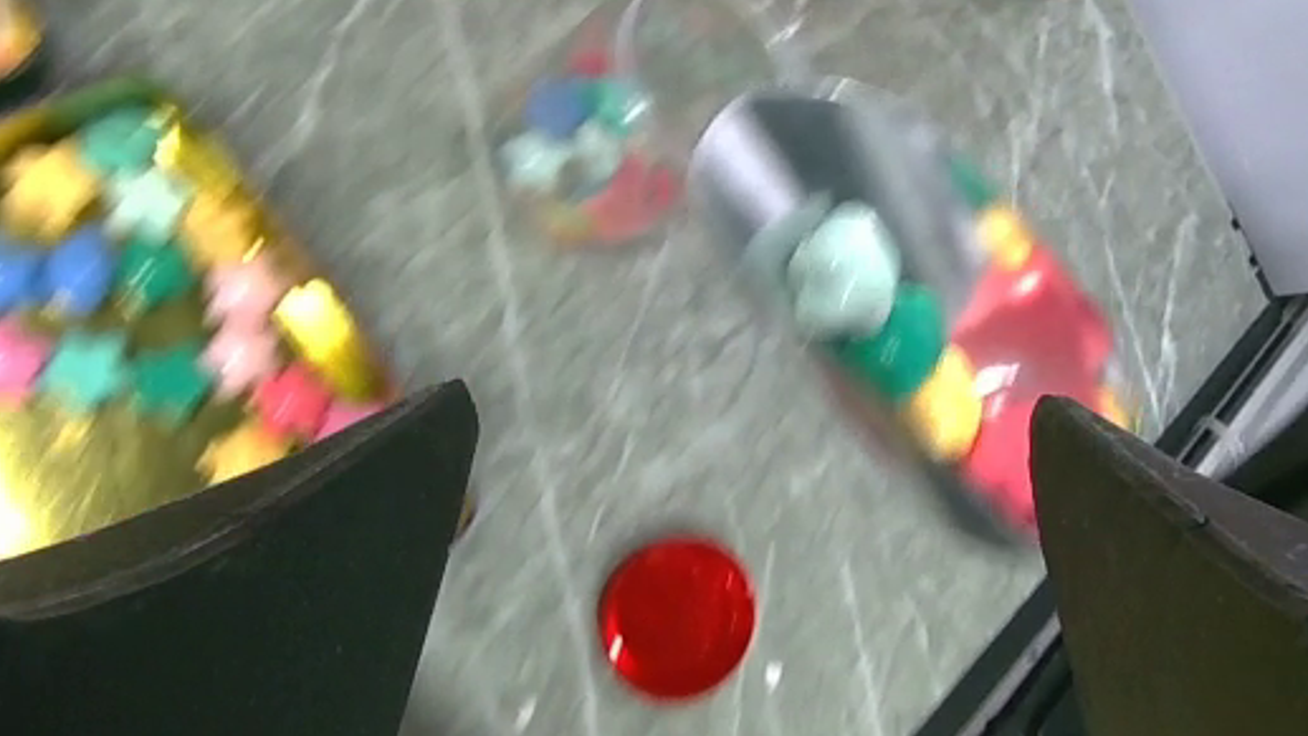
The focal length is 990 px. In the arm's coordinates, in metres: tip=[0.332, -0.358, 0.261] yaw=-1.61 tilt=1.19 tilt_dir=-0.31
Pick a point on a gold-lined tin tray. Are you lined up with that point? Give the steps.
Gold-lined tin tray: at (168, 347)
Spot straight below the gripper: (394, 472)
Error right in the image ≈ -0.074 m
Error up in the image ≈ 0.034 m
Image right, in the arm's axes = (cos(yaw), sin(yaw)) = (cos(-1.61), sin(-1.61)) = (-0.039, -0.999)
Image up, in the arm's axes = (-sin(yaw), cos(yaw)) = (0.999, -0.039)
Move = error right × image right + error up × image up = -0.074 × (-0.039, -0.999) + 0.034 × (0.999, -0.039) = (0.037, 0.073) m
Goal = tip + move = (0.332, -0.358) + (0.037, 0.073) = (0.369, -0.285) m
Length of the move = √(0.037² + 0.073²) = 0.082 m
Lined up (within 0.02 m)? 0.082 ≥ 0.02, so no
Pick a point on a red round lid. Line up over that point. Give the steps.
Red round lid: at (679, 600)
Spot straight below the gripper: (394, 472)
Error right in the image ≈ 0.113 m
Error up in the image ≈ -0.047 m
Image right, in the arm's axes = (cos(yaw), sin(yaw)) = (cos(-1.61), sin(-1.61)) = (-0.039, -0.999)
Image up, in the arm's axes = (-sin(yaw), cos(yaw)) = (0.999, -0.039)
Move = error right × image right + error up × image up = 0.113 × (-0.039, -0.999) + (-0.047) × (0.999, -0.039) = (-0.051, -0.111) m
Goal = tip + move = (0.332, -0.358) + (-0.051, -0.111) = (0.281, -0.469) m
Length of the move = √((-0.051)² + (-0.111)²) = 0.122 m
Already lined up (within 0.02 m)? 0.122 ≥ 0.02, so no
